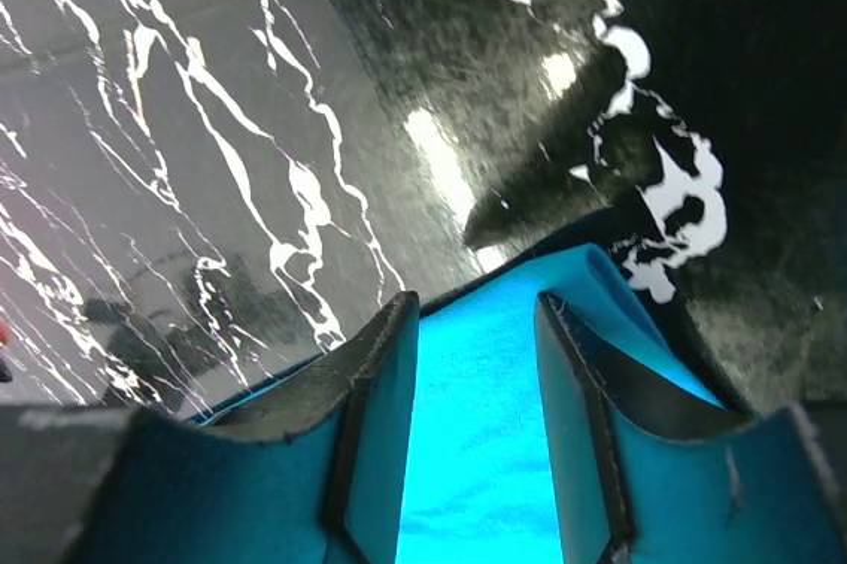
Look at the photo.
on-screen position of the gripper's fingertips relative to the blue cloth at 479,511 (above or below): Above.
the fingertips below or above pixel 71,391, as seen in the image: Above.
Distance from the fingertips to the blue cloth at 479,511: 4 inches.
